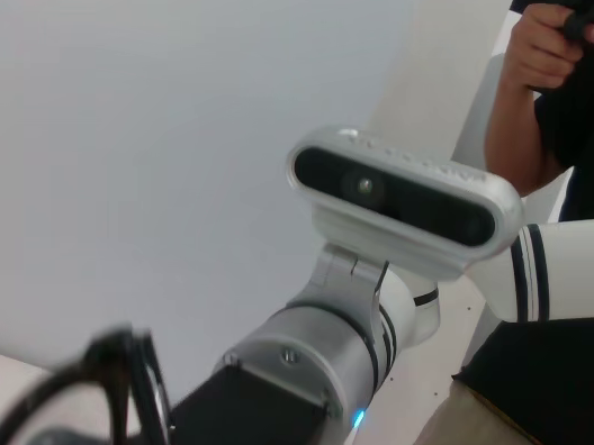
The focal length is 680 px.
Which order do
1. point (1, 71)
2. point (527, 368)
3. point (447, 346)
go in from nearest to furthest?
1. point (1, 71)
2. point (527, 368)
3. point (447, 346)

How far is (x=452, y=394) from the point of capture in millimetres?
829

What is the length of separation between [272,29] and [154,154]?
0.156m

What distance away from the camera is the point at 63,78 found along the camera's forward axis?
0.618 meters

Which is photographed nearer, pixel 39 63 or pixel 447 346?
pixel 39 63

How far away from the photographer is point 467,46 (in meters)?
1.354

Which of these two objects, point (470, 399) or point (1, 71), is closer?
point (1, 71)

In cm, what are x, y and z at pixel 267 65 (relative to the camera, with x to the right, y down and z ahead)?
(-2.7, -14.0, 61.2)

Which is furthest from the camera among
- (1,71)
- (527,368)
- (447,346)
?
(447,346)

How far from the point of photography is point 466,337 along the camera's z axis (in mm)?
1437

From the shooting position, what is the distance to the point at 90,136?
0.630m

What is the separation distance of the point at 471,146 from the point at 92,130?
3.247 ft

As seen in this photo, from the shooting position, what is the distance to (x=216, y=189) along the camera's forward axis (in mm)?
637

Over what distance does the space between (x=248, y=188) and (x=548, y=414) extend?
0.404 metres

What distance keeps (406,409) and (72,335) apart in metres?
0.962

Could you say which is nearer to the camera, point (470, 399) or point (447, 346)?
point (470, 399)

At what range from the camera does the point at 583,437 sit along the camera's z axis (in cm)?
69.8

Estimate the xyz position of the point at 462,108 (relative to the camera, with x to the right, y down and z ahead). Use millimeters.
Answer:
(335, -231, 1383)

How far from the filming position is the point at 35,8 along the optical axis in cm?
60.4

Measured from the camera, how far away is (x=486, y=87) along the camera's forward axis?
4.655 feet

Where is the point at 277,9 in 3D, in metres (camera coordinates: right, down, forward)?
(-0.017, -0.187, 0.603)

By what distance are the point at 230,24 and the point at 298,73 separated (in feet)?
0.242
